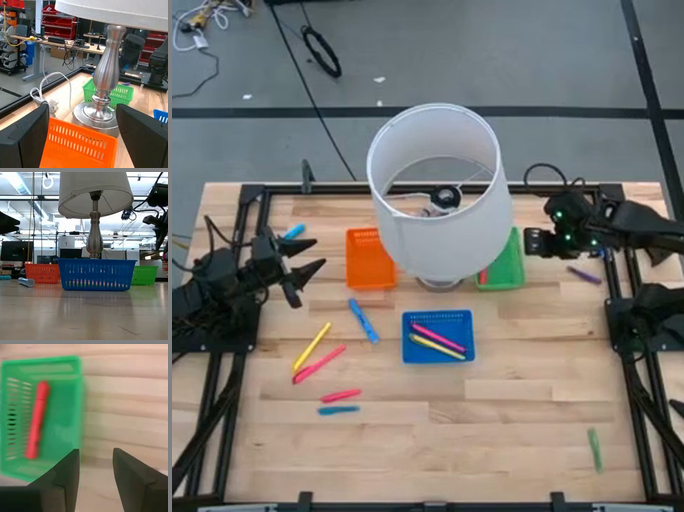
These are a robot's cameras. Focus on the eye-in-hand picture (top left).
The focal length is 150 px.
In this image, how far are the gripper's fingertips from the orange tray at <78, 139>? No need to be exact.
20 cm
